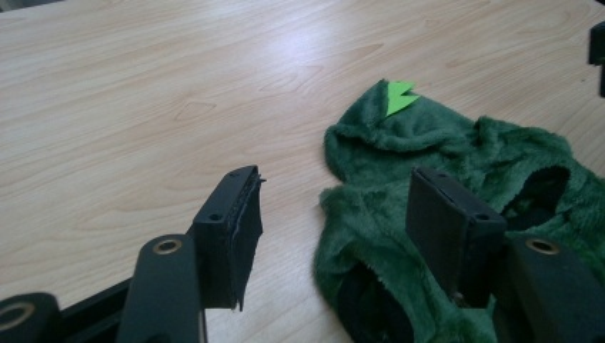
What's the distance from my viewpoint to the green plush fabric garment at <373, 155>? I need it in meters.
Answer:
0.217
